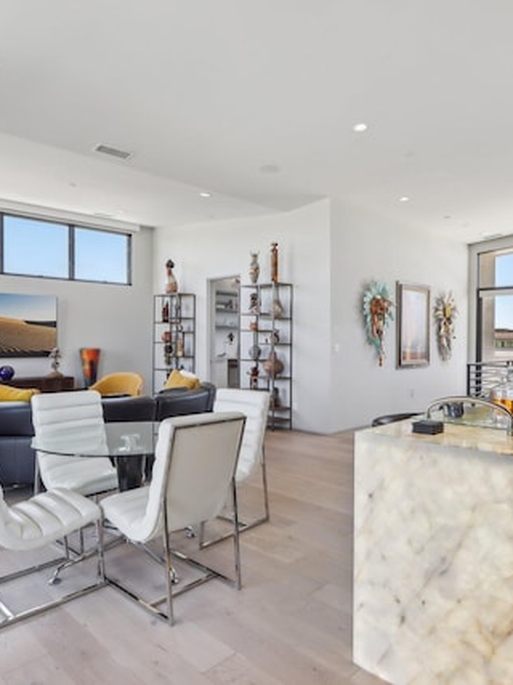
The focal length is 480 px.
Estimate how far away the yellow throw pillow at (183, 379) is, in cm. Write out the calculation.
Edges: (163, 384), (200, 382)
Physical size ~ 38.7 cm
Size in pixels = sqrt((200 - 163)**2 + (384 - 382)**2) = 37 px
Distance from the camera = focal length * physical size / size in pixels = 480 * 38.7 / 37 = 502.1 cm
